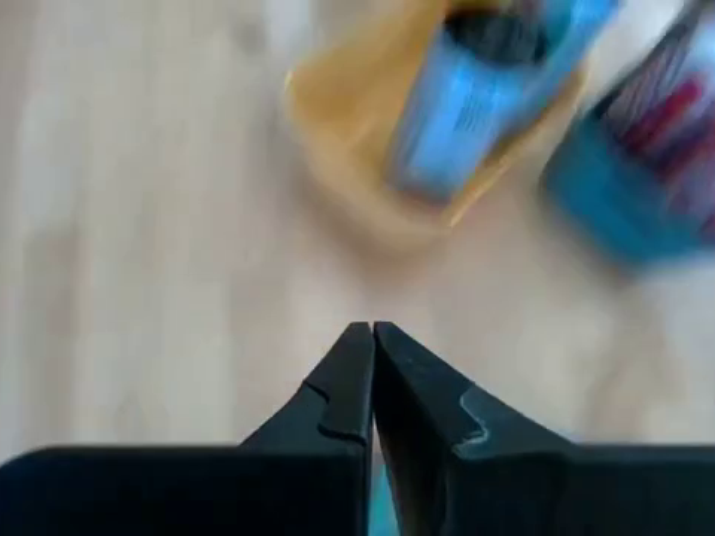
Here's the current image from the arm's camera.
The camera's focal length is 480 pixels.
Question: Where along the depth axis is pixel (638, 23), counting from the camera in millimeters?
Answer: 509 mm

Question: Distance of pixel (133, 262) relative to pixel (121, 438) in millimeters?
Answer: 112 mm

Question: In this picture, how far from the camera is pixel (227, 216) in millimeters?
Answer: 345 mm

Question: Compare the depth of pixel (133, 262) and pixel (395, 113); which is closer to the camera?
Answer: Pixel (133, 262)

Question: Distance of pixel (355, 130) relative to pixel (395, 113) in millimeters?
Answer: 40 mm

